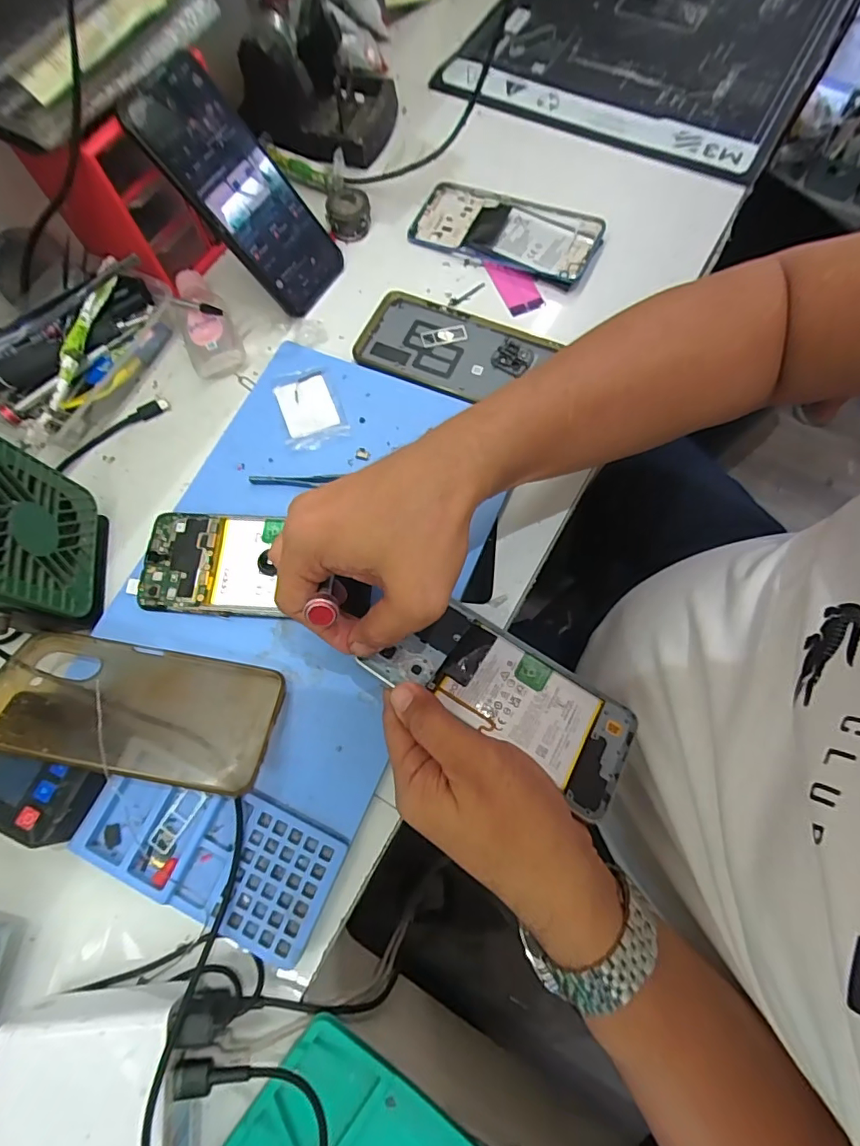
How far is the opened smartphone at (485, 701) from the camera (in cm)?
30.0
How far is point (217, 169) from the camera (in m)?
0.40
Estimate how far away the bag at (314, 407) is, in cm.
39.9
